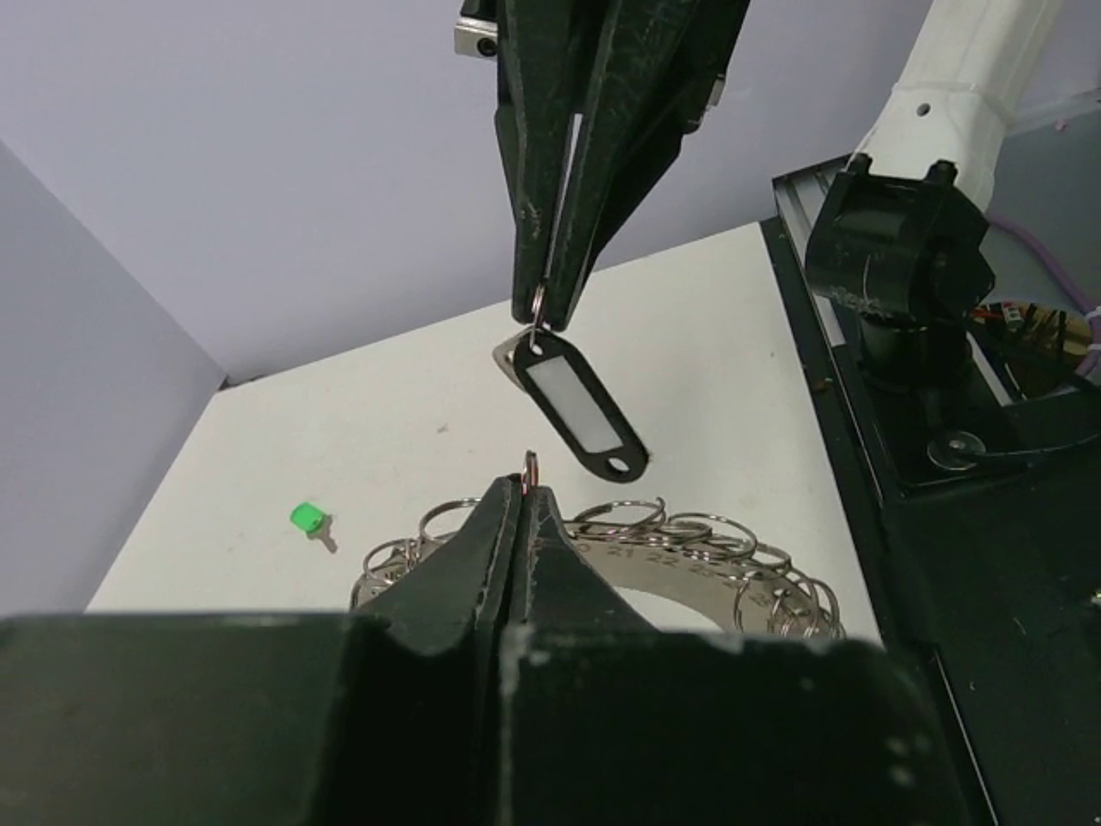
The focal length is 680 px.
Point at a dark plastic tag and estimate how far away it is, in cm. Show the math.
Position in the image: (556, 374)
Edges: (526, 336), (634, 479)
Apparent size = √((634 - 526)² + (479 - 336)²) = 179 px
Actual size ≈ 4.8 cm
Depth = focal length · actual size / apparent size = 680 · 4.8 / 179 = 18.2 cm
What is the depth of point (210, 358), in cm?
90.9
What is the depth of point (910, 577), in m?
0.37
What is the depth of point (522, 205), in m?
0.15
